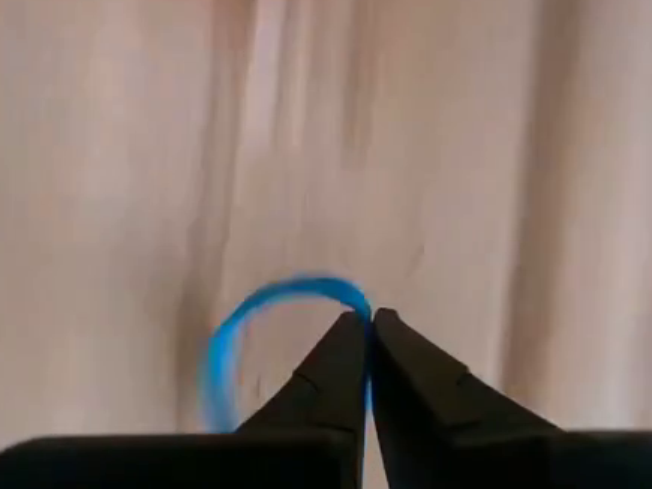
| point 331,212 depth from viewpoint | 5.6in. |
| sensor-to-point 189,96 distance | 5.5in. |
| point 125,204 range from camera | 5.5in. |
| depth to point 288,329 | 5.5in. |
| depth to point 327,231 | 5.6in. |
